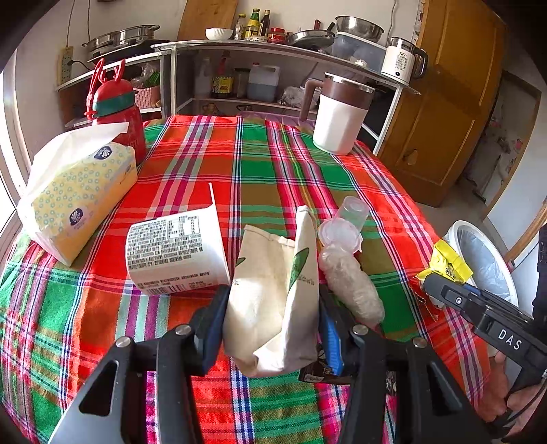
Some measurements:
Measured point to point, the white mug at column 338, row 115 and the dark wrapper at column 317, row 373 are 33 cm apart.
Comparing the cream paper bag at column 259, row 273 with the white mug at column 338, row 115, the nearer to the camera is the cream paper bag.
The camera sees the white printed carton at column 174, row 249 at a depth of 11 cm.
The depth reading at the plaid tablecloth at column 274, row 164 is 27 cm.
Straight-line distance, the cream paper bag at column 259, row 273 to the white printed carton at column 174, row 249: 5 cm.
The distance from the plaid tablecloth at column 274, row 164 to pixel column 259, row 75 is 95 cm.
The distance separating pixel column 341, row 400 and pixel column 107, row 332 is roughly 17 cm.
